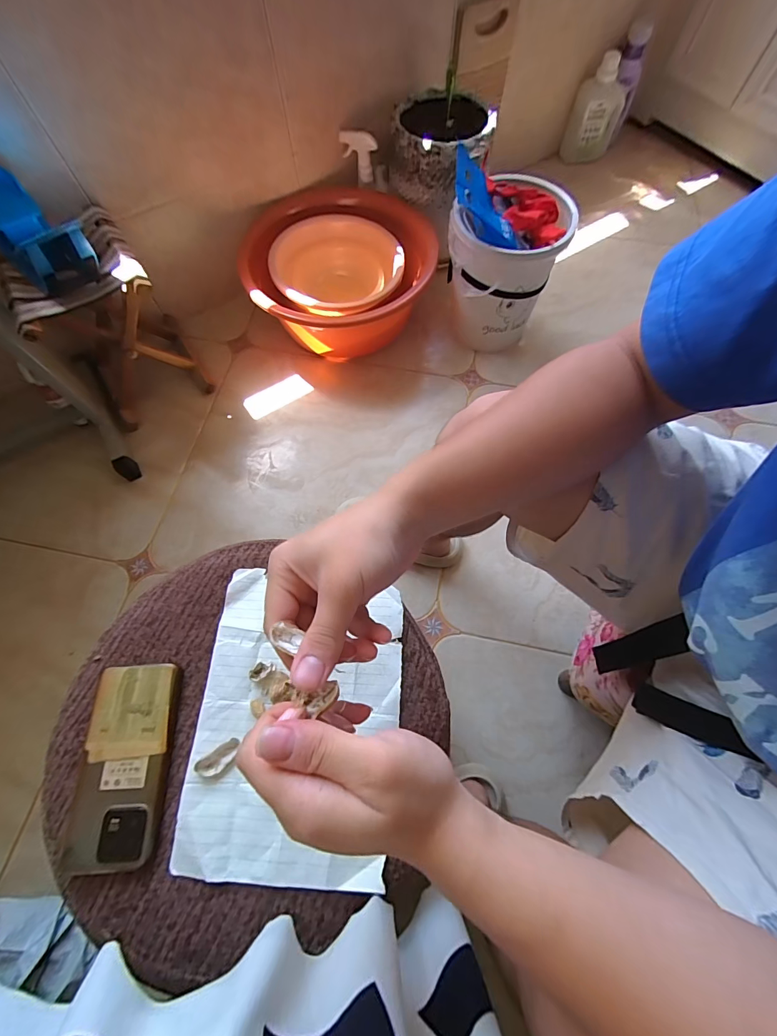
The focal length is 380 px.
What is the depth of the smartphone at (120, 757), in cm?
33.3
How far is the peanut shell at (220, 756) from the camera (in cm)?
33.5
